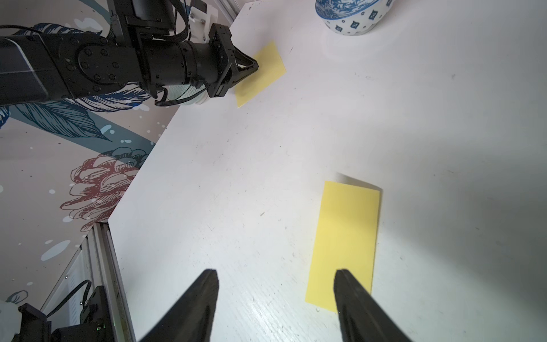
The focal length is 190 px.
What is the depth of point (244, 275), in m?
0.259
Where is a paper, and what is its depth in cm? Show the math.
Pixel: (344, 247)
Edges: (314, 243), (374, 253)
Span in the image = √((374 − 314)² + (253 − 243)²) = 61 px
True span ≈ 5.9 cm
Distance = focal length × true span ÷ span in the image = 190 × 5.9 ÷ 61 = 18.4 cm
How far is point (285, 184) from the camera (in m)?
0.276
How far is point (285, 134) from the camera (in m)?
0.310
